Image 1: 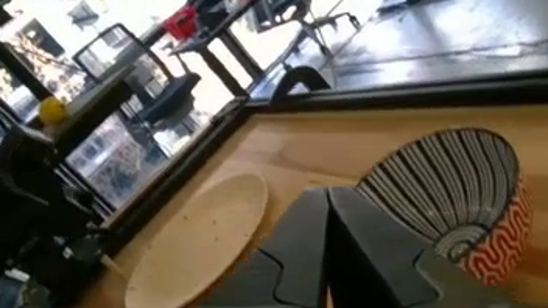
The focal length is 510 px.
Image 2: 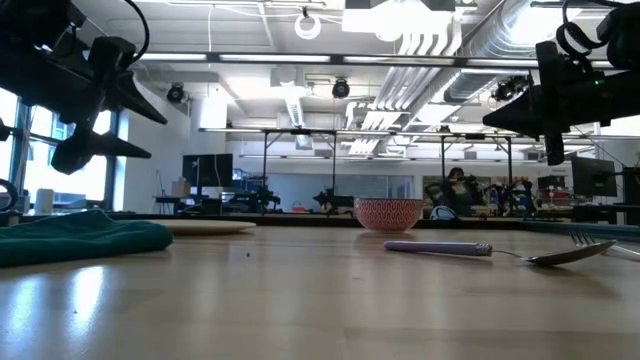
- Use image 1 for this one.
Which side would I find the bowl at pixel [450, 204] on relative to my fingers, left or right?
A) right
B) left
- A
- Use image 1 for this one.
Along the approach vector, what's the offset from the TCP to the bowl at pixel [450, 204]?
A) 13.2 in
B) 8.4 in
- B
